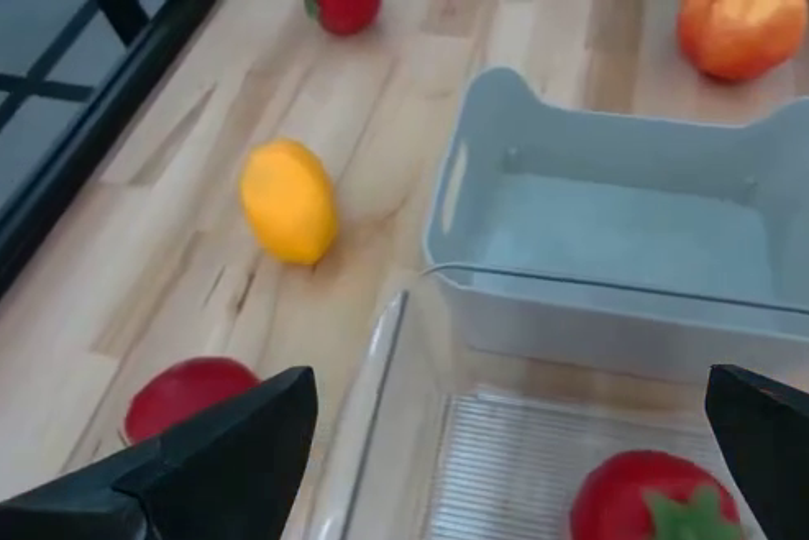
the red tomato at pixel (662, 524) distance (gripper tips) (cm)	12.1
